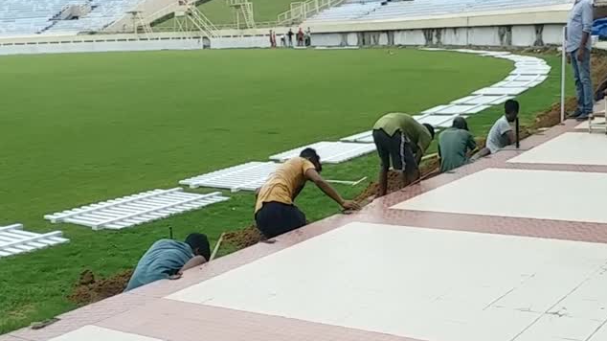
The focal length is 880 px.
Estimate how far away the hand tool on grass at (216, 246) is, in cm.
682.0
